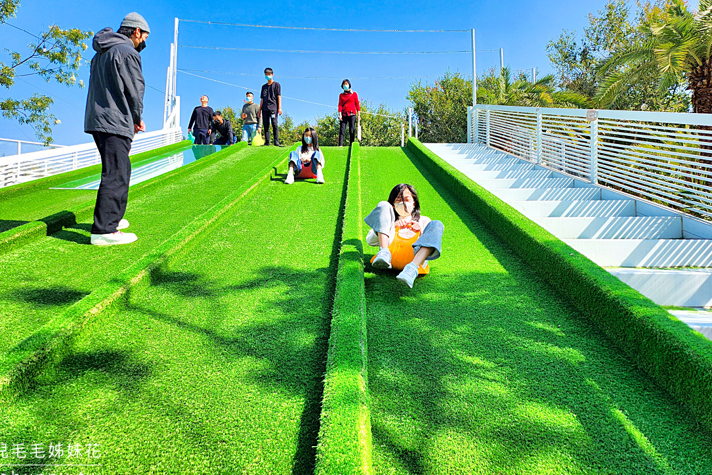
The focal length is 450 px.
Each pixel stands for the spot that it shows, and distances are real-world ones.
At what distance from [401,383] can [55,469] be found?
1672mm

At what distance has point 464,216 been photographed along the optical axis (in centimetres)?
653

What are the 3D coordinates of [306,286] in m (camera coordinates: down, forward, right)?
(0.42, 3.86, -0.43)

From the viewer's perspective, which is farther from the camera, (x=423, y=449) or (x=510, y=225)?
(x=510, y=225)

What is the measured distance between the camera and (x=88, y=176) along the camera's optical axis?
369 inches

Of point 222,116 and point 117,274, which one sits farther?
point 222,116

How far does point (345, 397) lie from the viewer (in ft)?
6.95

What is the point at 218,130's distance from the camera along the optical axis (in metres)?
14.4

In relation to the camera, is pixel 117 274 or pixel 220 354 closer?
pixel 220 354

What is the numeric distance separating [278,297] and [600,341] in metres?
2.39

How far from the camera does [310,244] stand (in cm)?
510

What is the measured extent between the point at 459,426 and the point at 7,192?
330 inches

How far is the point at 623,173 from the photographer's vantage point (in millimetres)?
7333

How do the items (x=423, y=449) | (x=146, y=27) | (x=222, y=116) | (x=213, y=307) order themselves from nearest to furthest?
(x=423, y=449) → (x=213, y=307) → (x=146, y=27) → (x=222, y=116)

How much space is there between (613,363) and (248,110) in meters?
13.0

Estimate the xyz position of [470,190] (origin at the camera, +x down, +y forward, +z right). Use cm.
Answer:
(-73, 691, 177)

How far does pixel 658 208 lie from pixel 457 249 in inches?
134

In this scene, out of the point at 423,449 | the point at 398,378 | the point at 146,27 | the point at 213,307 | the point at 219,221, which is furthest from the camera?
the point at 219,221

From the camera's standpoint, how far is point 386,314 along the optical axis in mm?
3492

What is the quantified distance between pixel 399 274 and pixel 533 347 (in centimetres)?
120

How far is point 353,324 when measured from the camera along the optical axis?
287cm

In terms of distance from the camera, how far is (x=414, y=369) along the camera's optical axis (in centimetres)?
274

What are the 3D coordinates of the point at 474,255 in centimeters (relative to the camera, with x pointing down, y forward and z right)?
(19, 491, 130)
